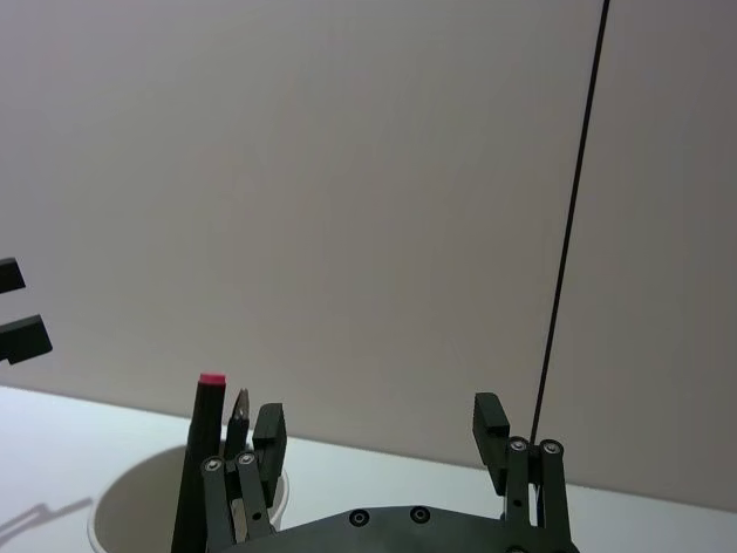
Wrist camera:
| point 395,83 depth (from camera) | 14 in |
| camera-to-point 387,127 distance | 14 in |
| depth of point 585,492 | 16 in |
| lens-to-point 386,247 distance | 16 in |
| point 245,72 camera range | 15 in |
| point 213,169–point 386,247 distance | 7 in |
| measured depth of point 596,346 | 15 in |
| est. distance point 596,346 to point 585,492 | 5 in |
